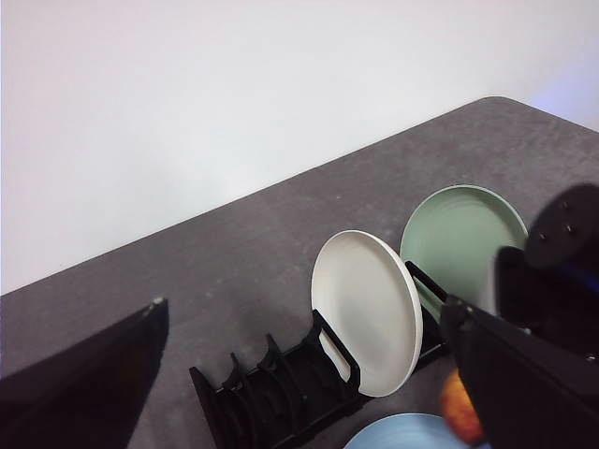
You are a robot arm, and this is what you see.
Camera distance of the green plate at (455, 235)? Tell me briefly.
The green plate at (455, 235) is at a depth of 602 millimeters.
